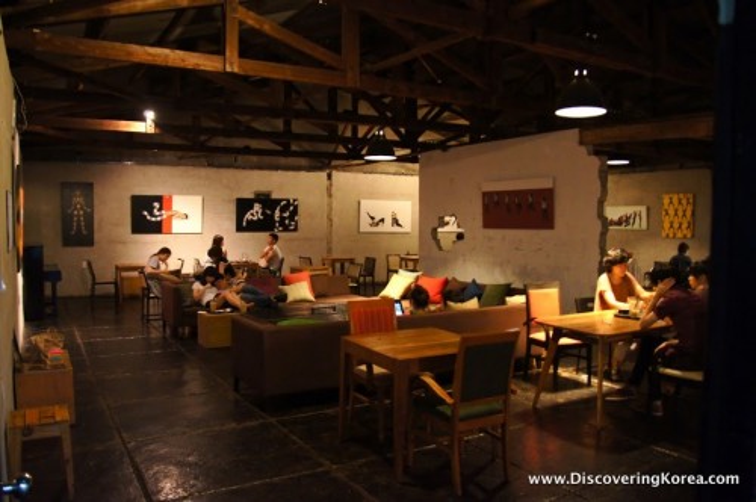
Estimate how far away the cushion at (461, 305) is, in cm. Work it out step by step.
Edge pixels: (447, 307), (479, 302)
Real size ≈ 35.4 cm
Size in the image = √((479 - 447)² + (307 - 302)²) = 32 px
Focal length ≈ 620 px
Depth = focal length · real size / size in the image = 620 · 35.4 / 32 = 685.9 cm
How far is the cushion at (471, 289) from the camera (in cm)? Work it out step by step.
Edge pixels: (472, 278), (472, 298)
Real size ≈ 26.2 cm
Size in the image = 298 - 278 = 20 px
Depth = focal length · real size / size in the image = 620 · 26.2 / 20 = 812.2 cm
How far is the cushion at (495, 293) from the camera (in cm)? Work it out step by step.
Edge pixels: (482, 293), (509, 293)
Real size ≈ 32.8 cm
Size in the image = 509 - 482 = 27 px
Depth = focal length · real size / size in the image = 620 · 32.8 / 27 = 753.2 cm
